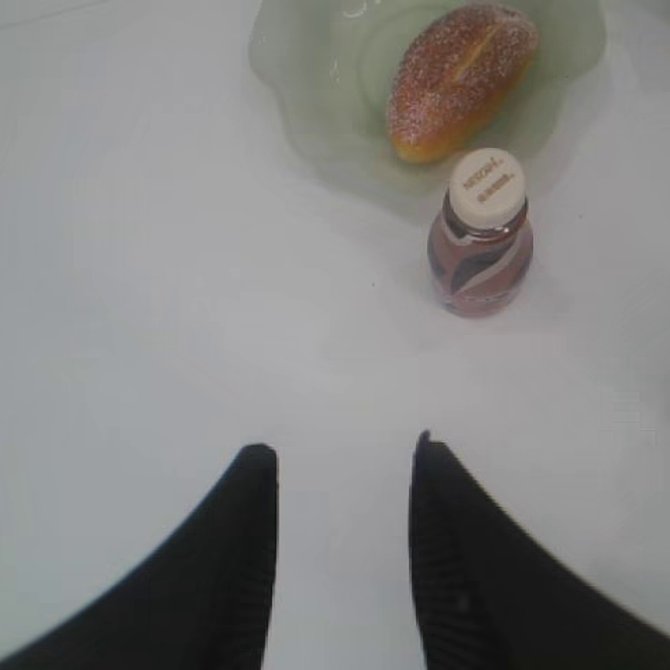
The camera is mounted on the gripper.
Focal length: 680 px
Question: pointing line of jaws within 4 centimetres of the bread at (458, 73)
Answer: no

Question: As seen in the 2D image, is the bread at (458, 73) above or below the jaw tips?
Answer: above

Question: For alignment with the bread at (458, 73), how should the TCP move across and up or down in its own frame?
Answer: right: 7.1 centimetres / up: 5.8 centimetres

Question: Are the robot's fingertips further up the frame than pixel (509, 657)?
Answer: yes

